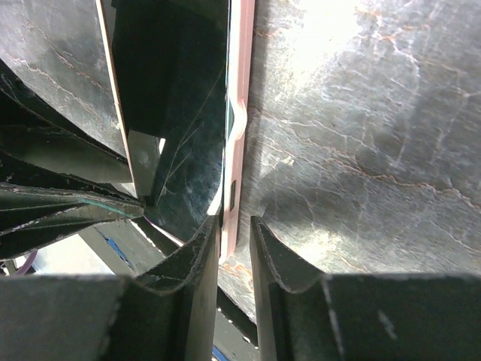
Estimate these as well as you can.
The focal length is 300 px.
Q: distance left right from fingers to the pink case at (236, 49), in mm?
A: 1 to the right
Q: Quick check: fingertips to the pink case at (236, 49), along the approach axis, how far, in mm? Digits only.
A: 18
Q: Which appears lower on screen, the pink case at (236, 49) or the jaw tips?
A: the jaw tips
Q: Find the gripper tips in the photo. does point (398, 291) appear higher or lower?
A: lower
